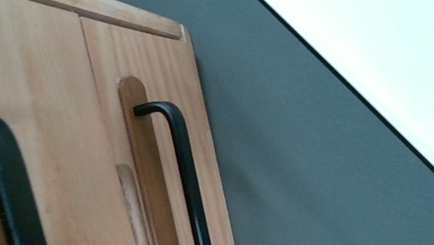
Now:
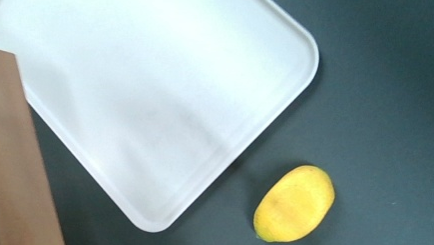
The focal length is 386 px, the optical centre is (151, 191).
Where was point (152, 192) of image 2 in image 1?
out of view
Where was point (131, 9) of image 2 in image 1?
out of view
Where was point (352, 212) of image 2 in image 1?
out of view
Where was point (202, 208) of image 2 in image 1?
out of view
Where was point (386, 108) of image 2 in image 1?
out of view
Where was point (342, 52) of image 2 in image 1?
out of view
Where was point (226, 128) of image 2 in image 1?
out of view
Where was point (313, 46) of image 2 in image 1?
out of view
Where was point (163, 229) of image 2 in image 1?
out of view
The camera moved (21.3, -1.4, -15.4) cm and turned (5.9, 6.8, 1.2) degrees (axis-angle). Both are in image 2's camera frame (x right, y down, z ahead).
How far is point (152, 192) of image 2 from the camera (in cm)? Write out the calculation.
In image 1: out of view, so can't triangulate
Depth ≈ 45.2 cm
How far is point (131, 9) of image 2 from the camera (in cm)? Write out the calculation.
In image 1: out of view, so can't triangulate
Depth ≈ 43.1 cm
